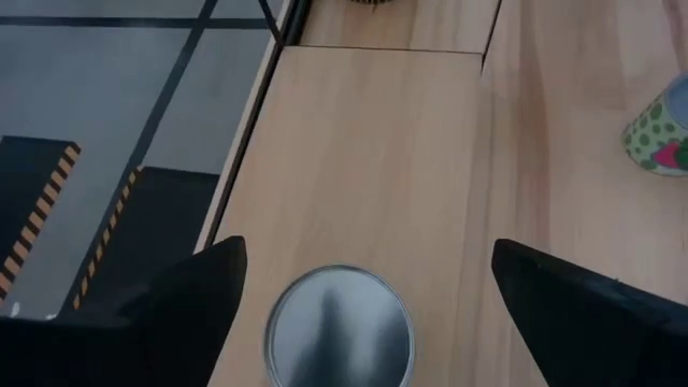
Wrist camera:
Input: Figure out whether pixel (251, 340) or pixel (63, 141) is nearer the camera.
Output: pixel (251, 340)
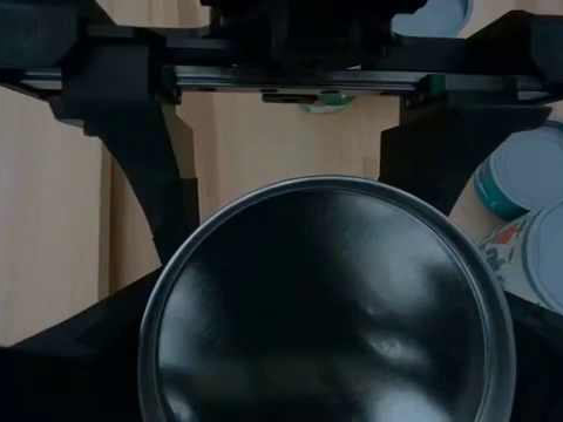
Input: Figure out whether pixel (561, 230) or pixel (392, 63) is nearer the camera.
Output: pixel (392, 63)
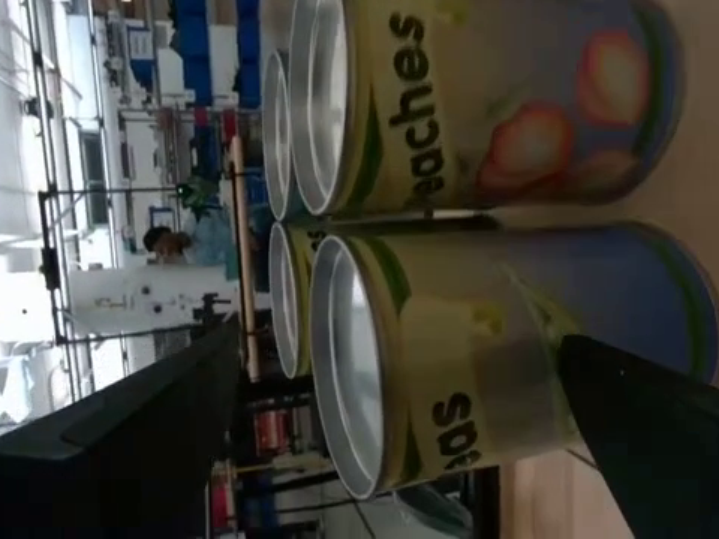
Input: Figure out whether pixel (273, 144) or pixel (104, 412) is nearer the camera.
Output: pixel (104, 412)
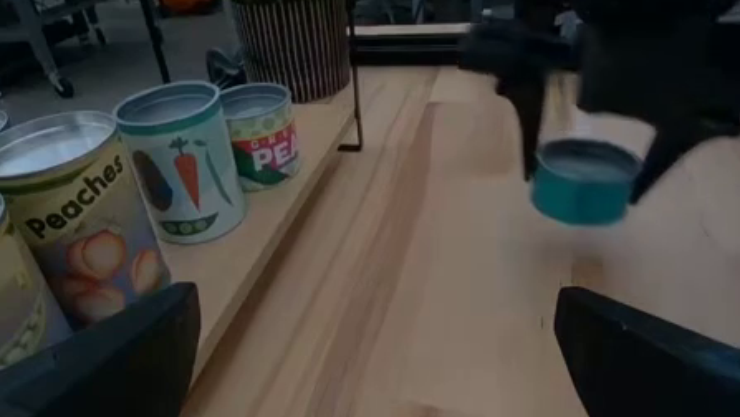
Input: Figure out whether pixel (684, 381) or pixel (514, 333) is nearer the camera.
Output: pixel (684, 381)
